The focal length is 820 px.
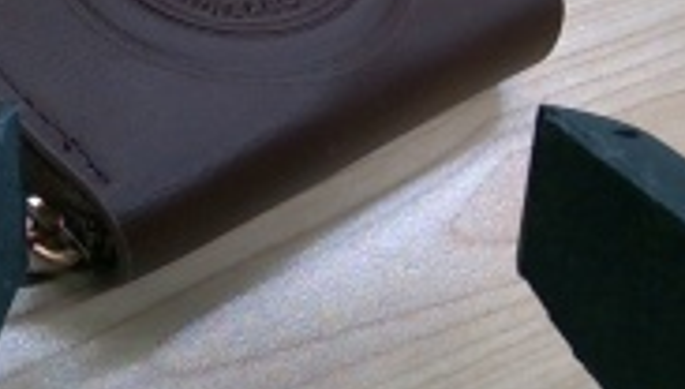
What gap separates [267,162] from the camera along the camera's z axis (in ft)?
0.403

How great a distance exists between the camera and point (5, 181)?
8.4cm

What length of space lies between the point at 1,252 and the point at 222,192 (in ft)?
0.133

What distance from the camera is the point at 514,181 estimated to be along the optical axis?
0.162 meters

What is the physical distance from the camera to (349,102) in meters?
0.130

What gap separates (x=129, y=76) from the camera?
0.384ft

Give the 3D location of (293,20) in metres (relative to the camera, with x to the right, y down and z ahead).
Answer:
(-0.008, -0.028, 0.132)

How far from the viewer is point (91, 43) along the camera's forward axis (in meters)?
0.118

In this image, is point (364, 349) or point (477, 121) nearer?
point (364, 349)

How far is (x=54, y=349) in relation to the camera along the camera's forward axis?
0.387ft

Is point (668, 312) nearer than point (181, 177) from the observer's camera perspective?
Yes

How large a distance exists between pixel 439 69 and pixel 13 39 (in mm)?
70

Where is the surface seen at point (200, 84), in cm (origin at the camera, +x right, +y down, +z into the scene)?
(-2.2, -1.7, 12.1)

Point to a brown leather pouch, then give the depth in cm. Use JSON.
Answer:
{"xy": [230, 1], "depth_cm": 12.9}

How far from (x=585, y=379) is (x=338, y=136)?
0.057 m

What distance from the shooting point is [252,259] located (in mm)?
136

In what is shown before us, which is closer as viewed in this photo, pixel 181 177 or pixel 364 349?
pixel 181 177

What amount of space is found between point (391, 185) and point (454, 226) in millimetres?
13
